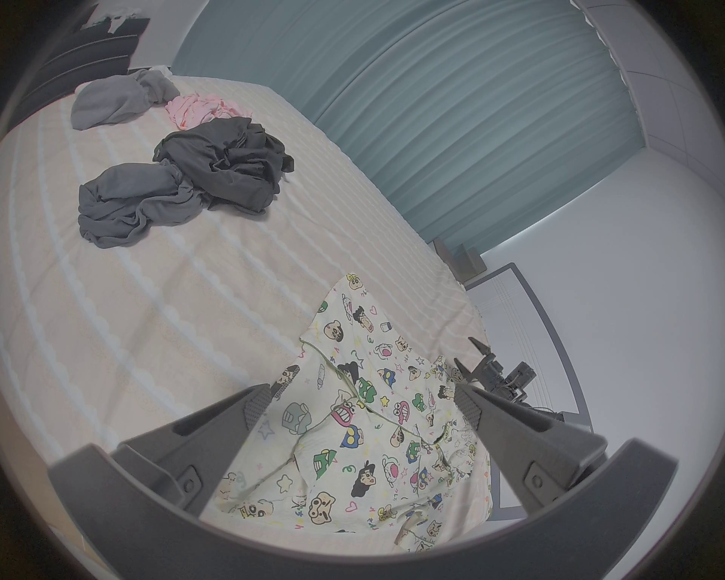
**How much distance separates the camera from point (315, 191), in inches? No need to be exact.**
around 22in

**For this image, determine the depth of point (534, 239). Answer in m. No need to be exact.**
around 1.20m

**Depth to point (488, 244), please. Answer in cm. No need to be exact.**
around 153cm

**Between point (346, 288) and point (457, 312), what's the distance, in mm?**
around 621mm

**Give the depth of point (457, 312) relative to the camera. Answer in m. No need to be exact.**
around 0.83m

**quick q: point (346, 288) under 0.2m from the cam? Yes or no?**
no

